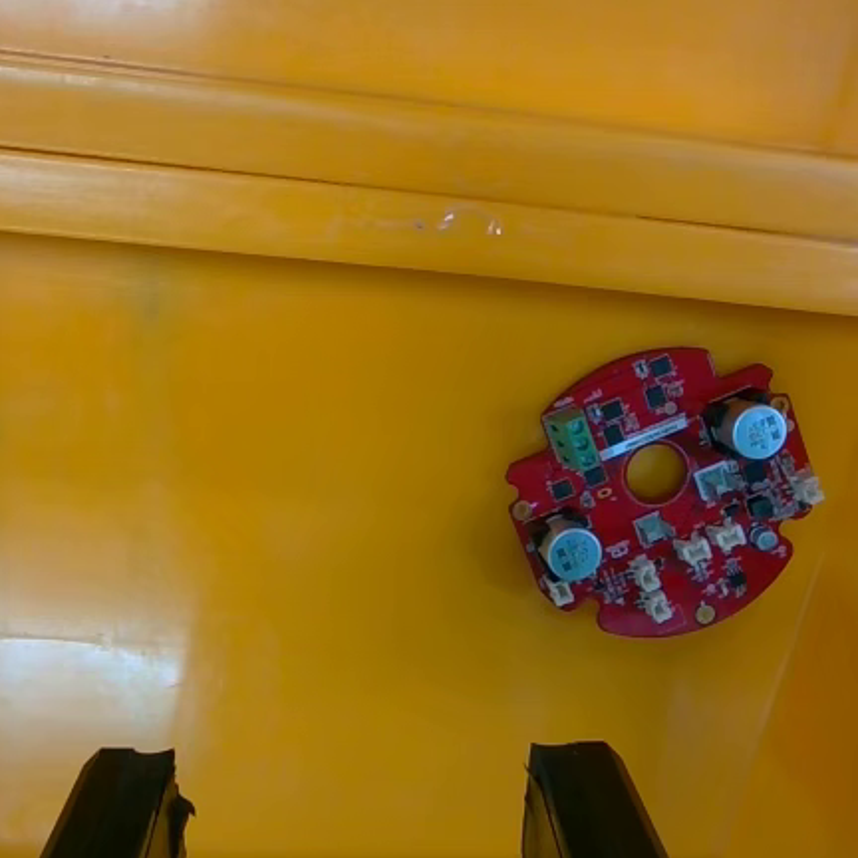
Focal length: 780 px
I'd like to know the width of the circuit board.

Probably around 9.0cm.

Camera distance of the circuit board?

Looks like 23.3cm.

